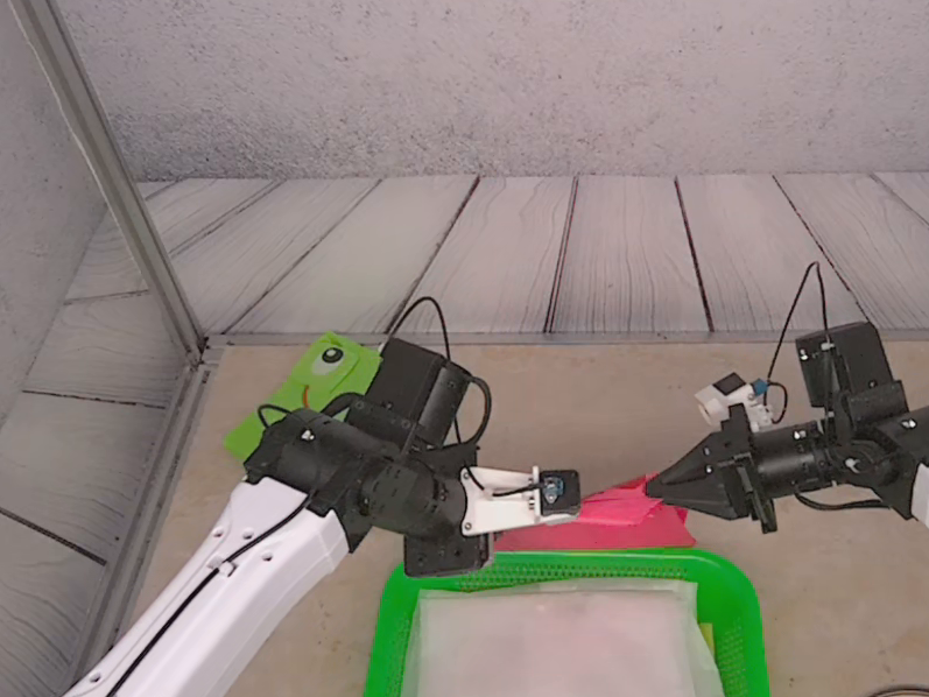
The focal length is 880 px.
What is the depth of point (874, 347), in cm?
68.0
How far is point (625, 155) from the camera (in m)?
1.06
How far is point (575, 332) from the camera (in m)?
1.27
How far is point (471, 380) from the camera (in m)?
0.63
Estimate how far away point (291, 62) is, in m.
0.97
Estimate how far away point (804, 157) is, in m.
1.06
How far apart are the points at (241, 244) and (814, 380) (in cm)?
79.2
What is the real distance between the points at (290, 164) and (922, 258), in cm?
82.7
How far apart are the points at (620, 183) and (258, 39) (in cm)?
44.0
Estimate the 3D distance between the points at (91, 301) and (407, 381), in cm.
63.9
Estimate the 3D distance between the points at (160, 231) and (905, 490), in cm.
96.0
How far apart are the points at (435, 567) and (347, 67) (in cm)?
59.4
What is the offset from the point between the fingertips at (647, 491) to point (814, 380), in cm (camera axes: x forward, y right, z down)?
-7.0, 12.6, -9.6
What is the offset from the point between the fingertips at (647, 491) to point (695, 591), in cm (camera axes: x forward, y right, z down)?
12.2, 6.1, 11.4
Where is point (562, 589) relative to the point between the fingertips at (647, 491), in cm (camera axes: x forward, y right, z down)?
12.9, -7.4, 11.3
